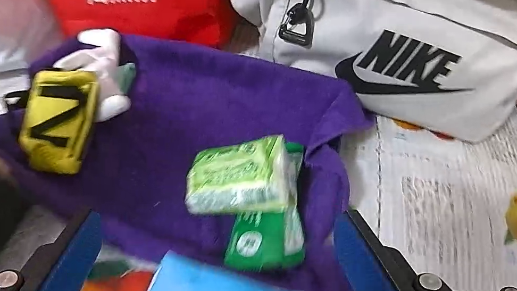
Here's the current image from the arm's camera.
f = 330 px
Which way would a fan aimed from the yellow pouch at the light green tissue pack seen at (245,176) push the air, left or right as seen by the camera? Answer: right
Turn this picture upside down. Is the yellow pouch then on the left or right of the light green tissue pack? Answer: right
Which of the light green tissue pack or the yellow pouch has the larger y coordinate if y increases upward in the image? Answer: the yellow pouch
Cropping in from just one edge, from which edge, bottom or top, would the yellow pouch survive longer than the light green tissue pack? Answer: bottom
